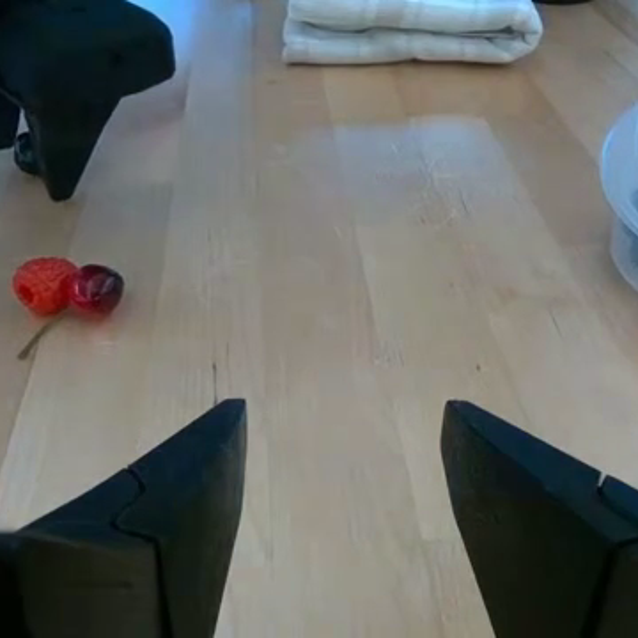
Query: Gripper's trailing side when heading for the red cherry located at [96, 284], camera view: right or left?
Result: right
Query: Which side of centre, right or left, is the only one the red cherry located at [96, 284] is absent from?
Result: right
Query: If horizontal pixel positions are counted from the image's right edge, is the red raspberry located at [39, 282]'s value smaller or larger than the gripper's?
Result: larger
